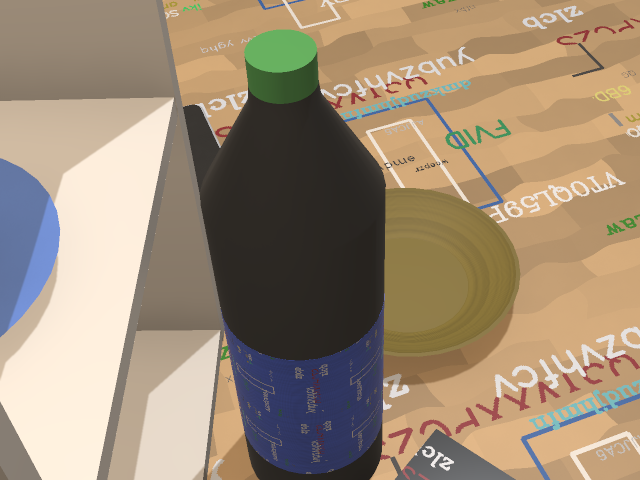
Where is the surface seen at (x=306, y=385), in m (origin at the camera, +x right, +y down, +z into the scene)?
(-0.007, 0.076, 0.479)

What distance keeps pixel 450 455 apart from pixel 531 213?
0.25 meters

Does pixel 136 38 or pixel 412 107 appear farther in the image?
pixel 412 107

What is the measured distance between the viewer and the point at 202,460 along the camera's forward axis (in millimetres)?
586

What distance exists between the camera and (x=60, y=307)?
1.332 feet

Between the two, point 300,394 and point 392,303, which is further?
point 392,303

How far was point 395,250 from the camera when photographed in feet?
2.34

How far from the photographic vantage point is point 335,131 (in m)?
0.40

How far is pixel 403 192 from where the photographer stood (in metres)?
0.73

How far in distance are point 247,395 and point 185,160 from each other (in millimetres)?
141

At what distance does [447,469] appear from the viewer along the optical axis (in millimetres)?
563

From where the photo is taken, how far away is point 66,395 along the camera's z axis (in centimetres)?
37.4

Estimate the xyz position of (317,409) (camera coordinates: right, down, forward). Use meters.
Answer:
(-0.001, 0.091, 0.497)

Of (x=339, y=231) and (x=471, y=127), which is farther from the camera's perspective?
(x=471, y=127)

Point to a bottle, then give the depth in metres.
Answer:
[299, 270], 0.413 metres

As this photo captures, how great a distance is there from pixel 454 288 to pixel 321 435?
21.0 centimetres

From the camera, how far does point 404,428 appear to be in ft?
2.01

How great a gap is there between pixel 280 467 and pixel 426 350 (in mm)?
137
